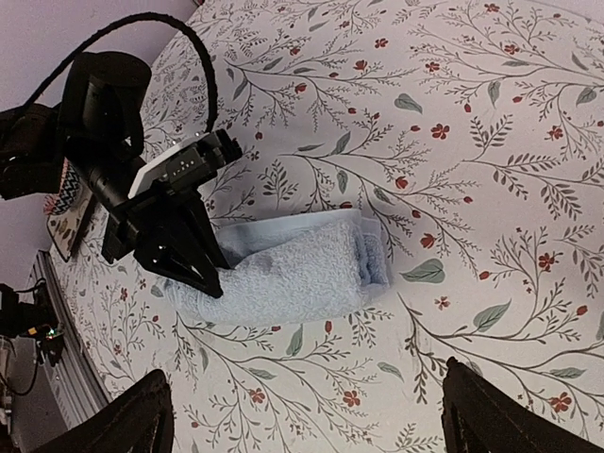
Tell me how far into the scene the point at (32, 315) sits, measured from the camera.
43.9 centimetres
Tell me how far into the scene the point at (107, 286) sits, measured from the camera.
41.2 centimetres
Tell me how far into the scene the point at (157, 407) sits, measured from the camera.
8.3 centimetres
Tell me how far into the scene the point at (475, 186) sits, measured from the camera.
23.3 centimetres
